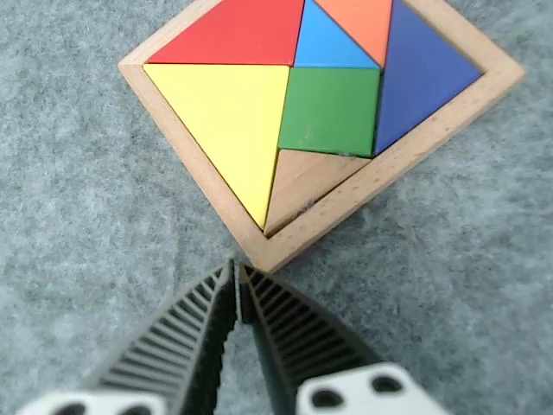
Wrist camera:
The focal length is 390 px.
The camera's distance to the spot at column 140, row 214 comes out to 17.0 centimetres.
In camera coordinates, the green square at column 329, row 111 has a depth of 15.3 centimetres.
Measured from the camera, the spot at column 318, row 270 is 14.7 centimetres away.
